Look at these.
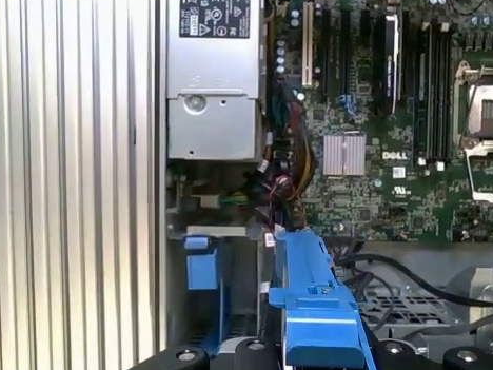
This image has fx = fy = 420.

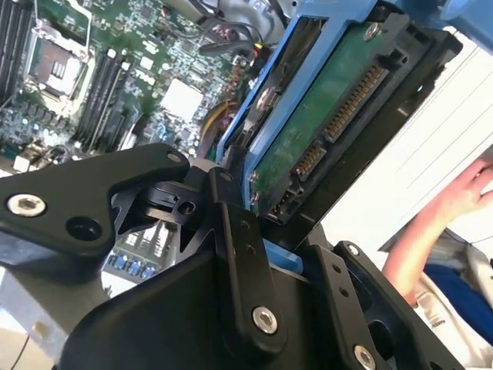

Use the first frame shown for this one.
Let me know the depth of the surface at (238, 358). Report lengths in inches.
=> 3.9in
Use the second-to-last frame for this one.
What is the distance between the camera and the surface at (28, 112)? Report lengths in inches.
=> 19.7in
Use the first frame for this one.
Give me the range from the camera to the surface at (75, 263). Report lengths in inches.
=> 19.5in
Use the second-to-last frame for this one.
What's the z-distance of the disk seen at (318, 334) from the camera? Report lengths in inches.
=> 3.9in
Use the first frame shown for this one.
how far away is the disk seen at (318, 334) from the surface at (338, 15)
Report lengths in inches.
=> 16.4in
